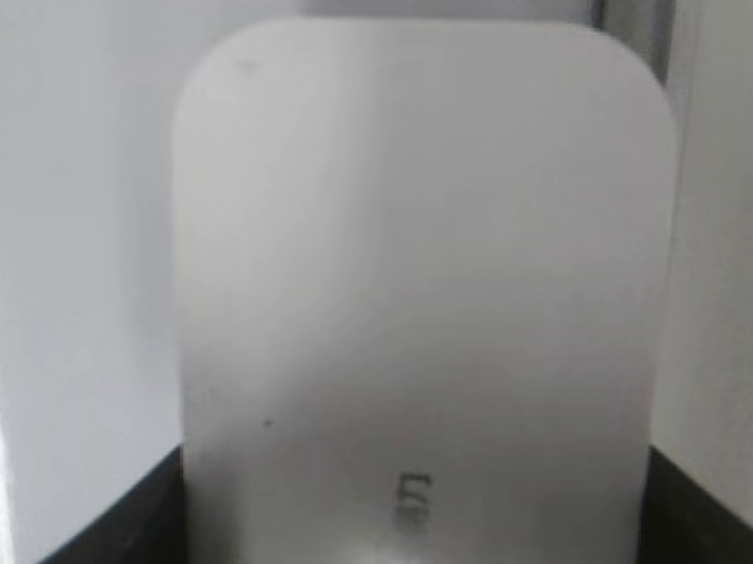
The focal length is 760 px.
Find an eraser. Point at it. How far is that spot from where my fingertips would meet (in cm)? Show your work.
Where the fingertips would meet: pixel (407, 490), depth ≈ 12.1 cm
Eraser: pixel (412, 297), depth ≈ 9.2 cm
Forward = object depth - fingertip depth = 9.2 - 12.1 = -2.9 cm
Right of the fingertips ≈ 0.1 cm
Down from the fingertips ≈ -2.9 cm
Distance = sqrt(forward^2 + right^2 + down^2) = sqrt((-2.9)^2 + 0.1^2 + (-2.9)^2) = 4.1 cm
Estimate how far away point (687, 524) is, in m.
0.092
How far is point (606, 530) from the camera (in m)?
0.098
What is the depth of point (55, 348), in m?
0.174
